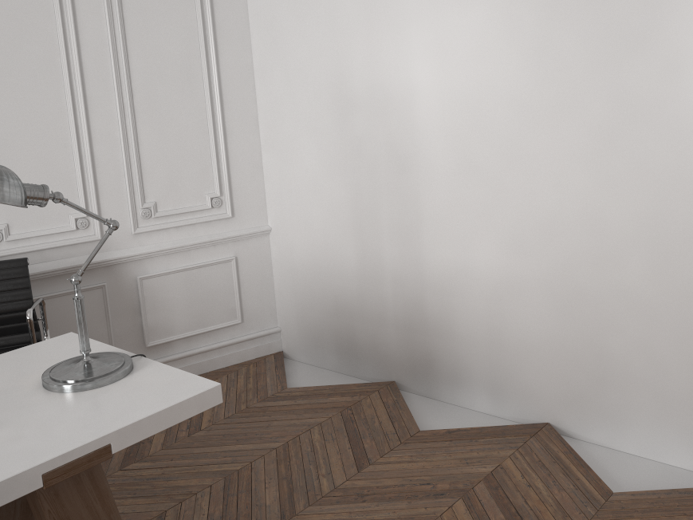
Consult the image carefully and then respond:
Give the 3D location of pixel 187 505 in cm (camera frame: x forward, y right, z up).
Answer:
(288, -63, -96)

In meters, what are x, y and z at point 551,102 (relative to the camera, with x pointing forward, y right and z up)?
(2.93, 0.86, 0.66)

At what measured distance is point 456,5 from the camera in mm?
3112

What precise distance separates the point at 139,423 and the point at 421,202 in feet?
6.49

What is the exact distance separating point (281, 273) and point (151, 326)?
2.70 ft

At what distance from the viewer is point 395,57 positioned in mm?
3402

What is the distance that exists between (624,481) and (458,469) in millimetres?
641

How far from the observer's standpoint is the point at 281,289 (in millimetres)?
4365

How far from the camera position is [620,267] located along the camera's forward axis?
291 cm

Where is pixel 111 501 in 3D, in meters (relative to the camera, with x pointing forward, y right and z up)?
(1.95, -0.63, -0.64)

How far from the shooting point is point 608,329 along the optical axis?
118 inches

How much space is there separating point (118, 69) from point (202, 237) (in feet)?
3.44

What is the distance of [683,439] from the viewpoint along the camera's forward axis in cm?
291

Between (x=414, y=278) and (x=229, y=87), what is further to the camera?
(x=229, y=87)

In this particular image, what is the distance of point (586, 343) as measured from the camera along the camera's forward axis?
3.09 m

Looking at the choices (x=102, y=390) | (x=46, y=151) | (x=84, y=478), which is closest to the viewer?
(x=84, y=478)

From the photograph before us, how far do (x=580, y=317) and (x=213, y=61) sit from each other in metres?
2.40

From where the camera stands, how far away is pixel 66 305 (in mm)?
3739

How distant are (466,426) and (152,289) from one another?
185cm

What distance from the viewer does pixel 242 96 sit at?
4.08 meters

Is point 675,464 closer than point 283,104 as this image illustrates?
Yes

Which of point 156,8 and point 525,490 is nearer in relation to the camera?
point 525,490

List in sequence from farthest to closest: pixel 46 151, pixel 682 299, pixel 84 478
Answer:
pixel 46 151, pixel 682 299, pixel 84 478
